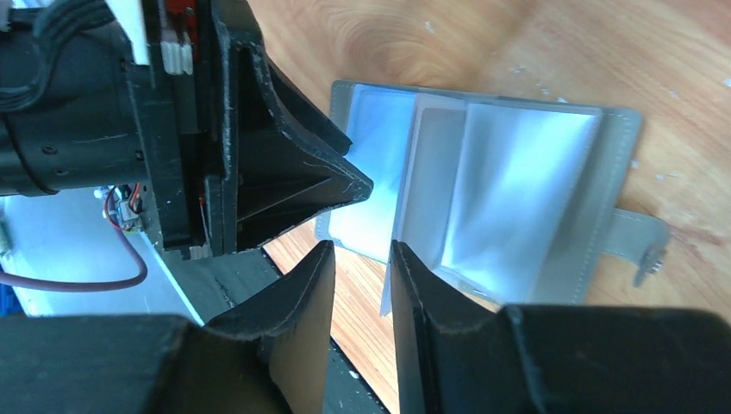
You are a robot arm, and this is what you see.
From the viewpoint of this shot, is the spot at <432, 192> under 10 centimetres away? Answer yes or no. No
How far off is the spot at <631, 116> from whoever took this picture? Roughly 15.4 centimetres from the viewpoint.
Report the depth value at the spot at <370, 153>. That's 21.8 centimetres.
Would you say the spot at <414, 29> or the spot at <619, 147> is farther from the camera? That's the spot at <414, 29>.
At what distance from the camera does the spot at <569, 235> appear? I'd estimate 17.1 centimetres.
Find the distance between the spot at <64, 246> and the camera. 52.1 centimetres.
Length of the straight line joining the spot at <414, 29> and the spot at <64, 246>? Approximately 57.6 centimetres.
